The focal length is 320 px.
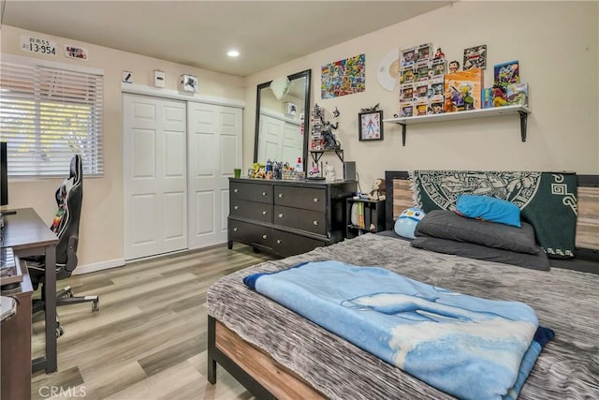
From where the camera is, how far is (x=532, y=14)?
88.5 inches

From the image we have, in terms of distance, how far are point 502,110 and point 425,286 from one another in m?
1.61

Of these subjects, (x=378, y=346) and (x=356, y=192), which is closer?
(x=378, y=346)

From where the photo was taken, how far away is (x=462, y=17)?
2559mm

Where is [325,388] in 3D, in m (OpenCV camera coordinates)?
(0.08, 0.60, 1.00)

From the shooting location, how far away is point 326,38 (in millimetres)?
3279

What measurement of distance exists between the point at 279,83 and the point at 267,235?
1.92 m

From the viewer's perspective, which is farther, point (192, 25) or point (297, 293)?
point (192, 25)

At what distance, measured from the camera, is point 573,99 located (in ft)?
6.94

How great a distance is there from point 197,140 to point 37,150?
1703mm

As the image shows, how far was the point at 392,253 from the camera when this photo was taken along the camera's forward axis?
2072 mm

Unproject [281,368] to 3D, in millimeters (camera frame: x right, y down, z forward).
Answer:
(-69, 638, 1196)

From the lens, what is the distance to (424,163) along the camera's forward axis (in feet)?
9.34

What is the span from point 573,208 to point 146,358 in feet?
9.28

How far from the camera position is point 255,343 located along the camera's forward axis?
4.17ft

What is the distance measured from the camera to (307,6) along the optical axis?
2.60 meters

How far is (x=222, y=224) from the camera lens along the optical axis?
464 centimetres

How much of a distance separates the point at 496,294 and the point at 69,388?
7.10 ft

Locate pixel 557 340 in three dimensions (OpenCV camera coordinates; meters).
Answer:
(0.85, 0.46, 1.04)

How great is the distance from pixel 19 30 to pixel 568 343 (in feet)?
14.8

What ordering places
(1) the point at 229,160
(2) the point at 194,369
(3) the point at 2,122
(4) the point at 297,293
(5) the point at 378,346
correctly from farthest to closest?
(1) the point at 229,160
(3) the point at 2,122
(2) the point at 194,369
(4) the point at 297,293
(5) the point at 378,346

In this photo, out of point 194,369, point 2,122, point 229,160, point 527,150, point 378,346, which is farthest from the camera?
point 229,160

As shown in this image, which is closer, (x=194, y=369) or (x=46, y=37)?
(x=194, y=369)
